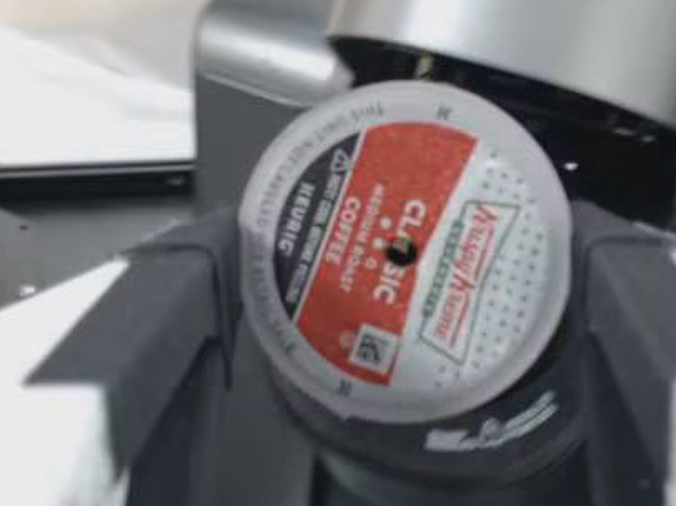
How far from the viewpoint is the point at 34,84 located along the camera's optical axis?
900mm

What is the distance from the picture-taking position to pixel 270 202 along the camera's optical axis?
124mm

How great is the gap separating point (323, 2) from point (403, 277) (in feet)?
0.774

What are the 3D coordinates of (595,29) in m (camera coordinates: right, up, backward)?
(0.055, 0.048, -0.224)

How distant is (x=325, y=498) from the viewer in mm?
439

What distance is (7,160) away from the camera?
796 mm

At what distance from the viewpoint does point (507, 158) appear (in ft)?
0.387

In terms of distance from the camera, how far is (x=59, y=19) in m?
0.922

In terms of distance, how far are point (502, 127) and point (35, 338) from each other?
5.9 centimetres

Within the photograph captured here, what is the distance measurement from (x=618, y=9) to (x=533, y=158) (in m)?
0.122

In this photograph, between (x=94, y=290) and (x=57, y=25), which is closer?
(x=94, y=290)

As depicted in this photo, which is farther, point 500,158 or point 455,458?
point 455,458

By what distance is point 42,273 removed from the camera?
679mm

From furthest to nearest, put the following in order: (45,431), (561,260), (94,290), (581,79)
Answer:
(581,79) → (561,260) → (94,290) → (45,431)

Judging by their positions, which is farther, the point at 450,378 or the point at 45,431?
the point at 450,378

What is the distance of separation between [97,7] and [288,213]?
836mm

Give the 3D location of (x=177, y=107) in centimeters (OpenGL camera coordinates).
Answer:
(-13.5, 12.3, -89.8)

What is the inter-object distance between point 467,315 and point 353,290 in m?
0.013

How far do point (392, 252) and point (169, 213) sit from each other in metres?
0.648

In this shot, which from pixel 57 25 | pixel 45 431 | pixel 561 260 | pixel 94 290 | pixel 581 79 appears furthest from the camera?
pixel 57 25

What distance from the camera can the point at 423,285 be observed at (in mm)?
119

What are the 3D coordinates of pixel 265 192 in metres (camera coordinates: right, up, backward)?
(-0.008, 0.007, -0.124)

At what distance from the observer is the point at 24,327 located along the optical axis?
8.4 cm
